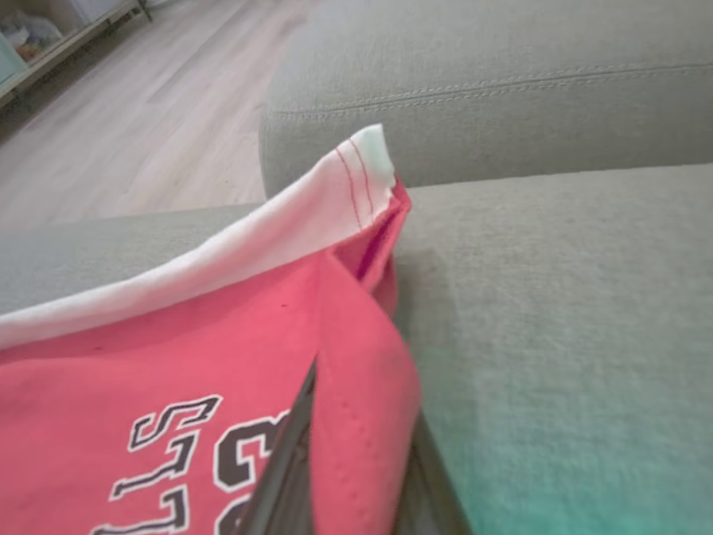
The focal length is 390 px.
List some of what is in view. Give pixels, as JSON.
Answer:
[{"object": "red cloth", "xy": [367, 382]}]

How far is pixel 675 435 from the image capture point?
8.6 centimetres

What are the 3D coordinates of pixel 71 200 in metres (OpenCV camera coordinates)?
(-0.838, -0.198, 1.148)

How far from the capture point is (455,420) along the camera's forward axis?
0.100 m

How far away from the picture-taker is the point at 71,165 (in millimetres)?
1313

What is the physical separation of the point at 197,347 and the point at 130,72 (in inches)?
85.80

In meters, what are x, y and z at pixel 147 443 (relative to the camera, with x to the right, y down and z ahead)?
(-0.055, 0.046, 0.098)

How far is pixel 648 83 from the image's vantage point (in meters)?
0.274

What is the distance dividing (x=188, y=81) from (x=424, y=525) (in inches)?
70.03

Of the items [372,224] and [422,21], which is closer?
[372,224]

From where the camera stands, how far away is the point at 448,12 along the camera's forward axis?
13.87 inches

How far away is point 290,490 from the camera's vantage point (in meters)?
0.058

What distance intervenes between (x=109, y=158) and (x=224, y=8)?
4.391 feet

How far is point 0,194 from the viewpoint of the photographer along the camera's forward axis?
1.328 m

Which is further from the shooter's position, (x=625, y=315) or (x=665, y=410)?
(x=625, y=315)

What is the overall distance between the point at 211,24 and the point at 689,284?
2371 millimetres

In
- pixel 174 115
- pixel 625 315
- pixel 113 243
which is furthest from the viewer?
pixel 174 115

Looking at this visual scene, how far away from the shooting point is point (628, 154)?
11.50 inches
